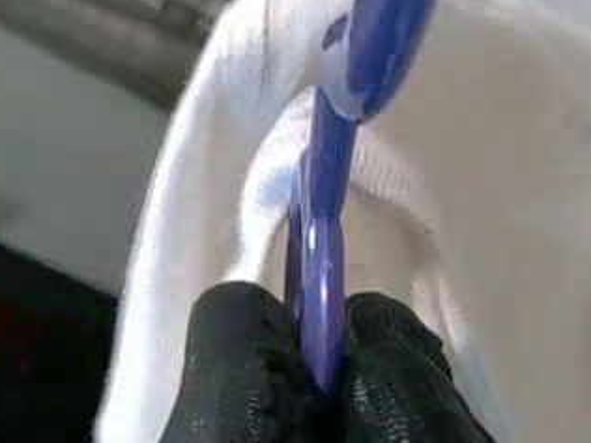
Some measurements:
Euclidean the point at [374, 60]–the point at [277, 328] (inches): 1.2
Euclidean the point at [232, 382]–the point at [331, 389] (inches): 0.4
Euclidean the point at [339, 309]–the point at [376, 427] (inches): 0.7
